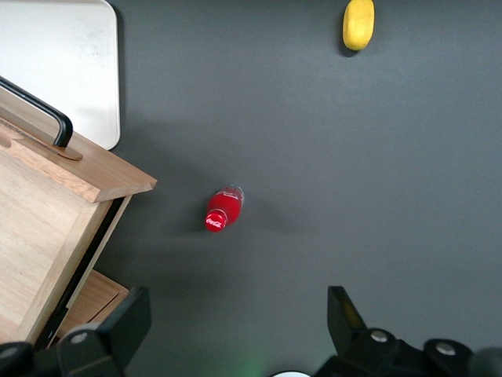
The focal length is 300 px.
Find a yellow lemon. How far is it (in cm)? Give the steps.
Location: (358, 24)
Opposite edges: (342, 25), (374, 25)
Size in the image = 374 - 342 = 32 px
Physical size ≈ 5.3 cm
Distance = focal length * physical size / size in the image = 300 * 5.3 / 32 = 49.7 cm
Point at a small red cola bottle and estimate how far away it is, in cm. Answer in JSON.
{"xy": [223, 210], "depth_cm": 43.3}
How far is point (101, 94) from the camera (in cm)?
57.3
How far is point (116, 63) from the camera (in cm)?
56.4
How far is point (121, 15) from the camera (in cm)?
55.2
